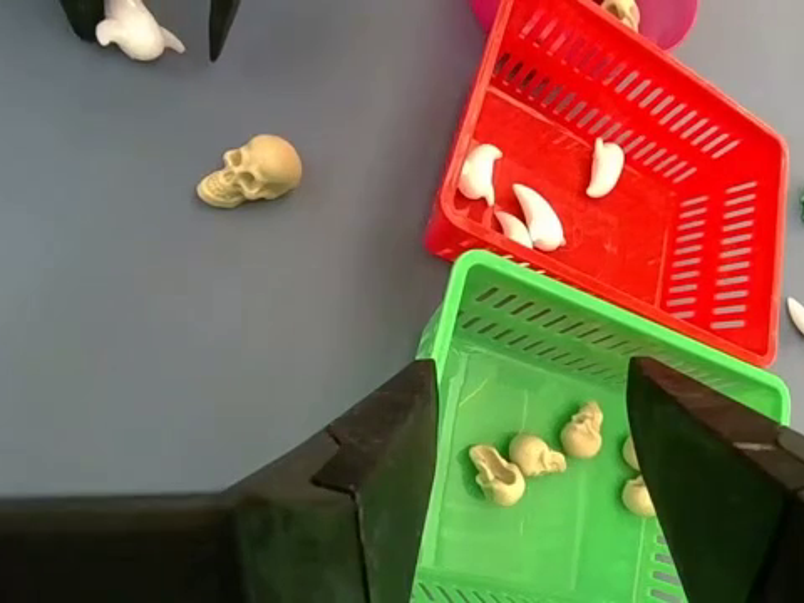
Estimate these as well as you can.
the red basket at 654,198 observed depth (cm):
27.8
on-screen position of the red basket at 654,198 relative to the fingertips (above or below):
above
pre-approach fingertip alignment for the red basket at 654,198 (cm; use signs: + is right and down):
7.7, -0.9
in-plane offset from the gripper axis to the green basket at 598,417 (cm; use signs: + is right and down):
3.8, 6.9
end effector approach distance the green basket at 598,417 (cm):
10.1
